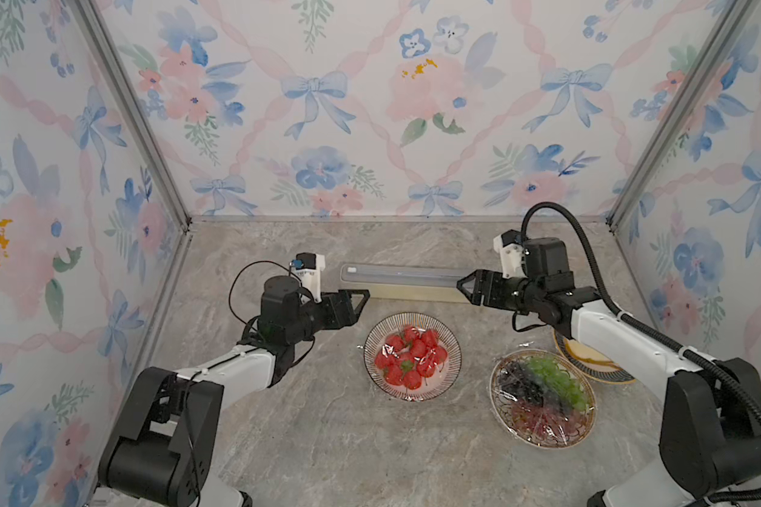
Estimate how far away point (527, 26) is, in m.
0.89
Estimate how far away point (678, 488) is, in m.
0.49
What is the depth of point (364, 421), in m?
0.89
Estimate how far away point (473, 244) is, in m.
1.19
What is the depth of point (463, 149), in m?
1.11
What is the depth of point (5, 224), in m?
0.65
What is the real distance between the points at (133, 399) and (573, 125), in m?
1.04
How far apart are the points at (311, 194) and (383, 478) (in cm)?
72.0
